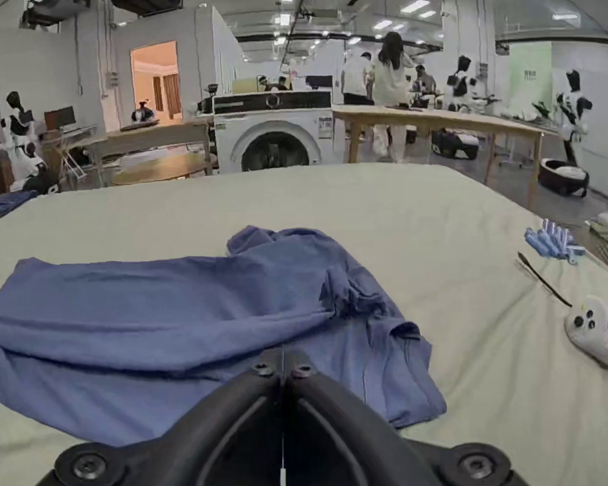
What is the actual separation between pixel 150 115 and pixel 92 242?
3.295 metres

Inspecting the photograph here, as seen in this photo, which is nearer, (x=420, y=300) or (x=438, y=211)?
(x=420, y=300)

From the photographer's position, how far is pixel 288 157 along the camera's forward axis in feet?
4.561

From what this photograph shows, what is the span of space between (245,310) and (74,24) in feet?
23.187

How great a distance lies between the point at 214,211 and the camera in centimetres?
61.6

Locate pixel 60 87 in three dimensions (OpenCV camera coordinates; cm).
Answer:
(-476.1, -303.8, 349.0)

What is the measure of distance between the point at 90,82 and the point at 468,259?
21.666 feet

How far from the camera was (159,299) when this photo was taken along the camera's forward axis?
32.3cm

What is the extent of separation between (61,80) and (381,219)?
21.404ft

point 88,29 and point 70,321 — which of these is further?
point 88,29

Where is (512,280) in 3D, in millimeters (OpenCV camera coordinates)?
(329, 62, 362)

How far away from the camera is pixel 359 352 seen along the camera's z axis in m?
0.259

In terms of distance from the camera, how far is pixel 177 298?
32.9 cm

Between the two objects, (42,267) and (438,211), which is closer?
(42,267)

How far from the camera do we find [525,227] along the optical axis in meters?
0.526

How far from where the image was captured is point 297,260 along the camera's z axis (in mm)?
372

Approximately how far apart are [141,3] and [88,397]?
6.221m

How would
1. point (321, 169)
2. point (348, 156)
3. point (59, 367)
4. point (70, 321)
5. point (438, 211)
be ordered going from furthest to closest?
point (348, 156)
point (321, 169)
point (438, 211)
point (70, 321)
point (59, 367)

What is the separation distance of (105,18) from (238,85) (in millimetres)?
3799

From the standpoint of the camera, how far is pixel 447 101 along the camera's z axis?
3530 mm

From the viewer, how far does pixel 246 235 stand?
401mm

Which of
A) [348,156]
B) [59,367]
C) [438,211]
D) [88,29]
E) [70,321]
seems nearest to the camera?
[59,367]

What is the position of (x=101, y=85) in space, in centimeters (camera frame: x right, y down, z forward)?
(-408.0, -320.1, 407.5)
